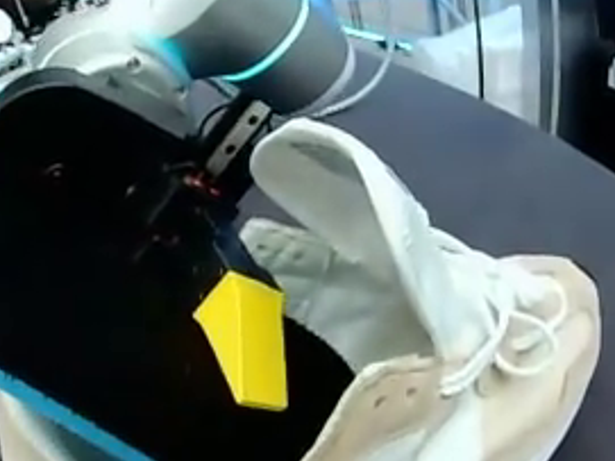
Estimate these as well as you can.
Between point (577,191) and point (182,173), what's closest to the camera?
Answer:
point (182,173)
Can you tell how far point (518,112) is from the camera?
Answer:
1.923 m
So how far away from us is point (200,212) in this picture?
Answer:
0.178 m
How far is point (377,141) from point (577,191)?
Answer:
0.223 m
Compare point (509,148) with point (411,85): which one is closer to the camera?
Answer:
point (509,148)
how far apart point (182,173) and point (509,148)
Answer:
0.413 m
